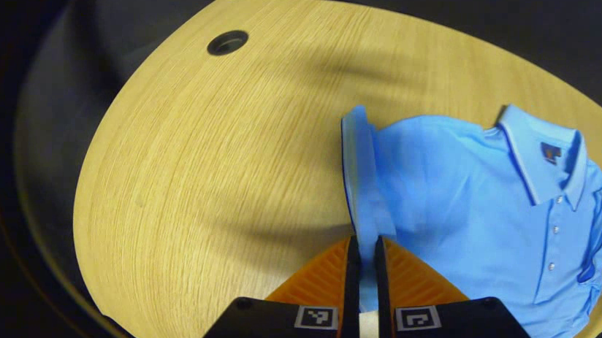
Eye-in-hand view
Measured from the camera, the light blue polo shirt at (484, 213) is fifteen centimetres away.
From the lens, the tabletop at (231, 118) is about twenty-two centimetres away.
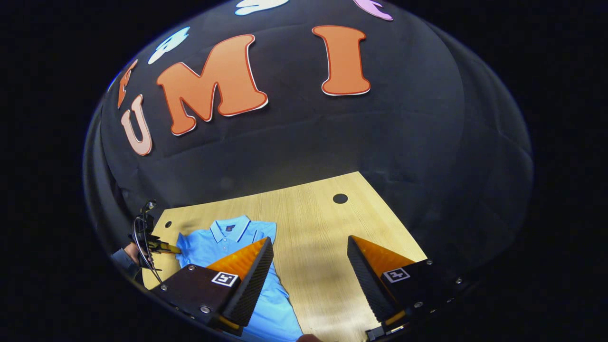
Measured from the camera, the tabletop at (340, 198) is fifty-two centimetres away.
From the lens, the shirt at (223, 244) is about thirty-nine centimetres away.
